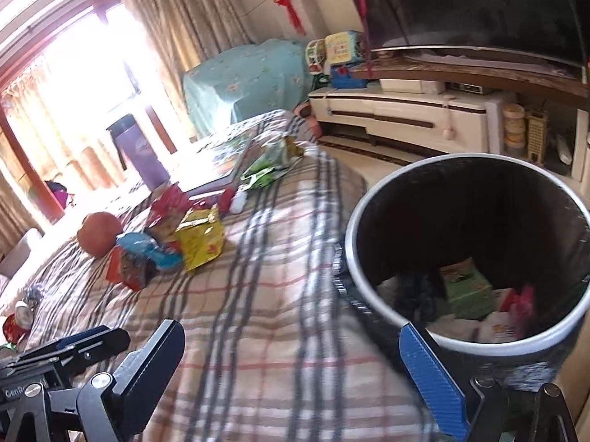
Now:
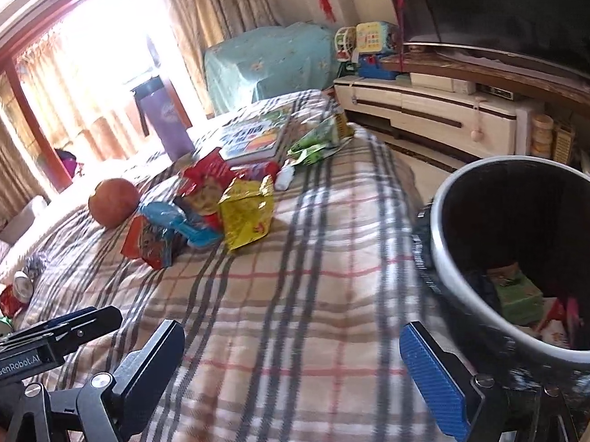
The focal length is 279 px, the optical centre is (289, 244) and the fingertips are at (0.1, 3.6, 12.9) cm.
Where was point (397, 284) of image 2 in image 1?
[316, 289]
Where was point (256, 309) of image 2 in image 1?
[207, 318]
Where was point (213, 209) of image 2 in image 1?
[175, 236]
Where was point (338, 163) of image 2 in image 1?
[285, 184]
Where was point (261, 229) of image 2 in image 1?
[214, 251]
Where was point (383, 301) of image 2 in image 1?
[303, 304]
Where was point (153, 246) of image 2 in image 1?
[131, 271]
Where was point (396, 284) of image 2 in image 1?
[315, 290]
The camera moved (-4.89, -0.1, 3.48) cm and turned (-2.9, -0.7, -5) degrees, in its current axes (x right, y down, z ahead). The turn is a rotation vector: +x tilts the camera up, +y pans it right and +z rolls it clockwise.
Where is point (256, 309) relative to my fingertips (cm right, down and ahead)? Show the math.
Same point in image 1: (207, 318)
Lens distortion: too large to triangulate
Estimated depth ≈ 19.7 cm
Right of the camera = (x - centre x) × depth / focal length = (256 - 289) × 19.7 / 279 = -2.3 cm
Down from the camera = (y - centre y) × depth / focal length = (309 - 244) × 19.7 / 279 = 4.6 cm
Offset = (right, down, depth) - fingertips = (-2.3, 4.6, 19.7) - (0.1, 3.6, 12.9) = (-2.4, 1.0, 6.8) cm
Between the fingers? no
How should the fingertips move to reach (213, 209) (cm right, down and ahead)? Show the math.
Same point in image 1: (175, 236)
Lens distortion: too large to triangulate
Estimated depth ≈ 27.6 cm
Right of the camera ≈ -7.8 cm
Down from the camera ≈ -3.6 cm
Offset = (right, down, depth) - fingertips = (-7.8, -3.6, 27.6) - (0.1, 3.6, 12.9) = (-7.9, -7.2, 14.7) cm
Between the fingers? no
